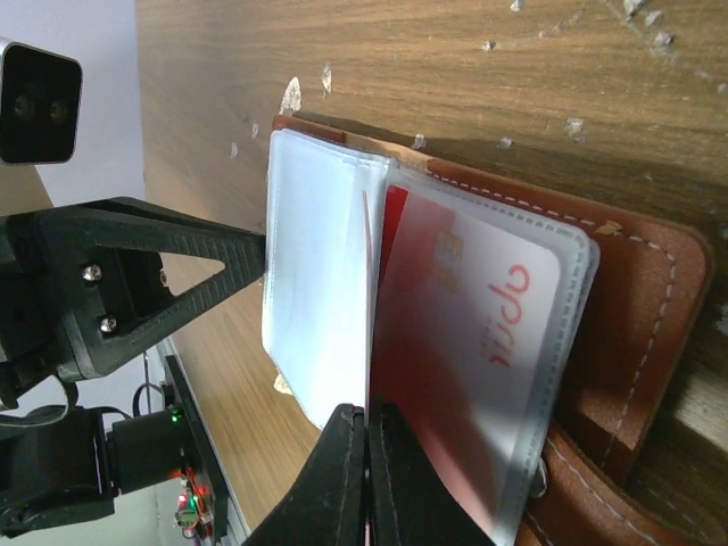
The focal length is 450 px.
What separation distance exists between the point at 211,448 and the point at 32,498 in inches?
4.81

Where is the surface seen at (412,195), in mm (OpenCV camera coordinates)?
(11, -18, 101)

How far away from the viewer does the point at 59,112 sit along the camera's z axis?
18.2cm

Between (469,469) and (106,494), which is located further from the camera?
(106,494)

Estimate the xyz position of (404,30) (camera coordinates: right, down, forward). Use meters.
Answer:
(0.010, -0.063, 0.113)

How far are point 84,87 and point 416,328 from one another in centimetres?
57.2

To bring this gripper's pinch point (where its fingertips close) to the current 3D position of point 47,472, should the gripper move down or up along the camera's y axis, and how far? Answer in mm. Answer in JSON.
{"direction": "down", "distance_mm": 113}

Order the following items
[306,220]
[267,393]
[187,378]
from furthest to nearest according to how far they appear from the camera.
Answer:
1. [187,378]
2. [267,393]
3. [306,220]

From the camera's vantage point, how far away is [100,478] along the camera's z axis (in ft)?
1.149

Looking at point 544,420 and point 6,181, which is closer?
point 544,420

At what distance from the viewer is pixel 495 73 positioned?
0.091 m

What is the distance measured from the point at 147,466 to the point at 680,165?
1.403 feet

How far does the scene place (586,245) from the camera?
0.068 meters

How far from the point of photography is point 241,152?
0.746ft

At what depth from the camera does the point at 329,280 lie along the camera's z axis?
0.450 ft

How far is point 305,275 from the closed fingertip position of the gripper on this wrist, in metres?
0.067

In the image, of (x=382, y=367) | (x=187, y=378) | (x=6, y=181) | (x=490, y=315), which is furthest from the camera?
(x=187, y=378)

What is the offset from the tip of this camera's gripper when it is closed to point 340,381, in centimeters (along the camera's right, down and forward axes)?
(-0.8, 0.0, 4.1)

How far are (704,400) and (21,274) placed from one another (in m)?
0.195

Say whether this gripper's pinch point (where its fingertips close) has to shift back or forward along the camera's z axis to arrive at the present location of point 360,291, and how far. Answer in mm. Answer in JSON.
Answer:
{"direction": "forward", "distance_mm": 26}

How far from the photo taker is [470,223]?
86 millimetres

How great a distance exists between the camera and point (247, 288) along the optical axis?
242mm

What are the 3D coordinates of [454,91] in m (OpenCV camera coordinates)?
(0.020, -0.042, 0.101)

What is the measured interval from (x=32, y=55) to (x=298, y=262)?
124mm

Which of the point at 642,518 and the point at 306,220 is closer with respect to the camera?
the point at 642,518

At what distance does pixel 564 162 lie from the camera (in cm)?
8.1
